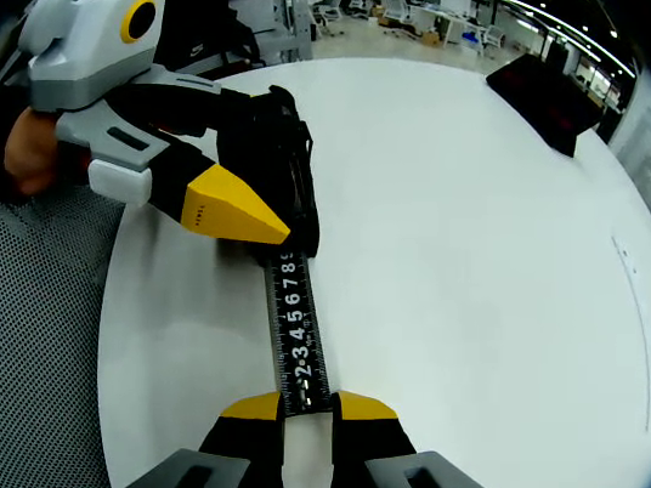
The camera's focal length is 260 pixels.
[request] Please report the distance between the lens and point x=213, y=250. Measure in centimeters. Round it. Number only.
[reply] 17
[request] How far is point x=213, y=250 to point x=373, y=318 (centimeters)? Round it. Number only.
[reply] 12
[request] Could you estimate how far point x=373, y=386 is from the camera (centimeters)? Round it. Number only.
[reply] 12
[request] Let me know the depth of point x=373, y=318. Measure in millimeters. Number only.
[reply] 141
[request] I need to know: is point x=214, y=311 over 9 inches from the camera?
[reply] no
